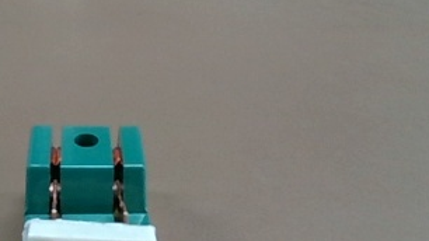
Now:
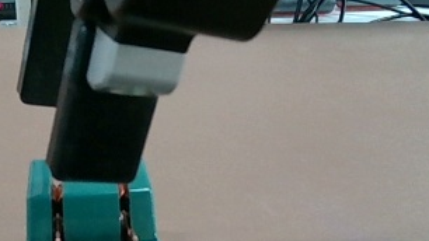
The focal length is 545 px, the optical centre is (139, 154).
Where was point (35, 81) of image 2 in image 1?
moved
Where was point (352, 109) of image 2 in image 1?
[363, 73]
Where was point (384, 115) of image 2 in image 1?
[394, 82]
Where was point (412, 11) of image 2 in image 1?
out of view
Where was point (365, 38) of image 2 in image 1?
out of view
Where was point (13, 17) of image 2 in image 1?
out of view
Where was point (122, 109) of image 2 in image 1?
moved
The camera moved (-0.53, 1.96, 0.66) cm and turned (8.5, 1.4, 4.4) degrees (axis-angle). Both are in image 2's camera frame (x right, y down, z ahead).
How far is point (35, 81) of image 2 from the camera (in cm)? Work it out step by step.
Match in image 1: it moved, so can't triangulate
Estimated depth ~ 17.5 cm
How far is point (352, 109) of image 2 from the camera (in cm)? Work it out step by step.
Match in image 1: (363, 73)
Lens distortion: small
Without the rotation = (363, 73) rotated by (-8.5, -1.4, -4.4) degrees = (341, 139)
Disparity in y = 139 - 109 = 30 px
Pixels from centre = 139 - 154 = -15 px
Depth = (focal length * move down - pixels from centre * move ahead) / disparity = (545 * 1.96 - (-15) * 0.66) / 30 = (1068.2 - (-9.9)) / 30 = 1078.1 / 30 = 35.9 cm
